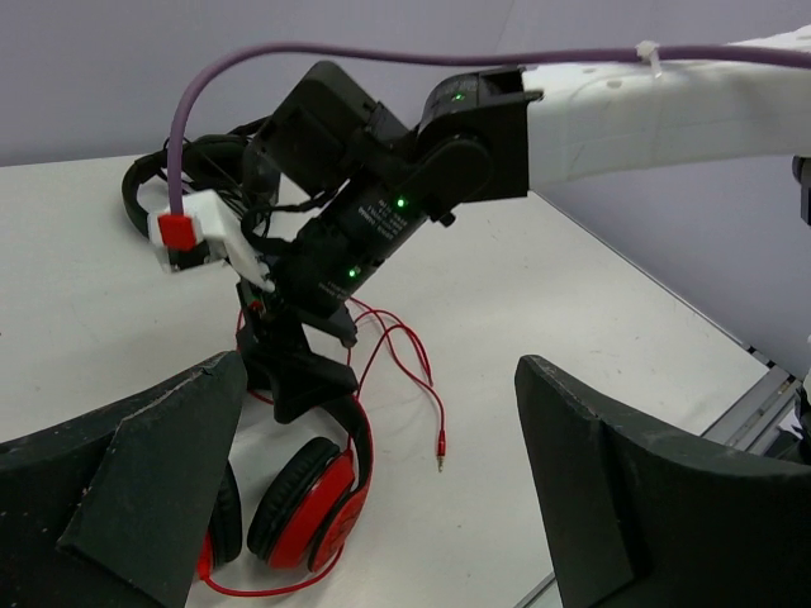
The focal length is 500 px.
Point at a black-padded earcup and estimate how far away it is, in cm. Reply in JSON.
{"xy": [306, 468], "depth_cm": 32.9}
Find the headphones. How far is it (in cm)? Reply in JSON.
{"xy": [308, 512], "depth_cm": 31.3}
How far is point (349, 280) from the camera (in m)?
0.333
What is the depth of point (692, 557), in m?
0.063
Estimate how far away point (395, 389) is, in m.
0.499
